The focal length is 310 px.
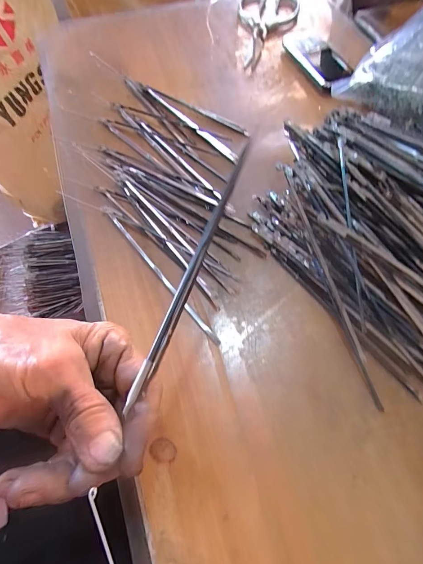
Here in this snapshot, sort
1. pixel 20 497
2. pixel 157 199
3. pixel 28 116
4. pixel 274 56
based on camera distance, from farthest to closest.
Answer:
pixel 28 116
pixel 274 56
pixel 157 199
pixel 20 497

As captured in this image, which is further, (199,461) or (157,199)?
(157,199)

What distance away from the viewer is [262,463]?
9.10 inches

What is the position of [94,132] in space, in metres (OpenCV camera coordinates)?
(-0.147, -0.186, 0.395)

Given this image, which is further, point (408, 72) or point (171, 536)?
point (408, 72)

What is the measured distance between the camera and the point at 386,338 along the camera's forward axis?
26.5cm

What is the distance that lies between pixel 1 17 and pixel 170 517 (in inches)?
36.06

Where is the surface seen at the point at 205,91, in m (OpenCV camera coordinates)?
(-0.008, -0.271, 0.447)

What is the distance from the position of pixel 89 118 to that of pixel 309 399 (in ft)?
1.37

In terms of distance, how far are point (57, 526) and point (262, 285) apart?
28.6 cm

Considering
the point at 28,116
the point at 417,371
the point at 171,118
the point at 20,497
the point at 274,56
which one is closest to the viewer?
the point at 20,497

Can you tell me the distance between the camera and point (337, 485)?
0.22 meters

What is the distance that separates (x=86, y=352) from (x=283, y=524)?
182mm

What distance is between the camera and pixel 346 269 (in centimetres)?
28.0

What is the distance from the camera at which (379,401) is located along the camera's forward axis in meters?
0.25

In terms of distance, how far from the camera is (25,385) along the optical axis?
15.1 centimetres

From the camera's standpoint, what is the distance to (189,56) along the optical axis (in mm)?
464

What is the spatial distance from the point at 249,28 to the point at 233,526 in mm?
632

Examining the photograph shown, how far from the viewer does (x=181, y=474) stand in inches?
9.06

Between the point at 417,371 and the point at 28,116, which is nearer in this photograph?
the point at 417,371

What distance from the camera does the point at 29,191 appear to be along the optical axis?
2.879 feet

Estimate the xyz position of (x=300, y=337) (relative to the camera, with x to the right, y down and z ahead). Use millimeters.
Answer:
(80, 50, 274)

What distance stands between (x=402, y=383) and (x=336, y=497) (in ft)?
0.35
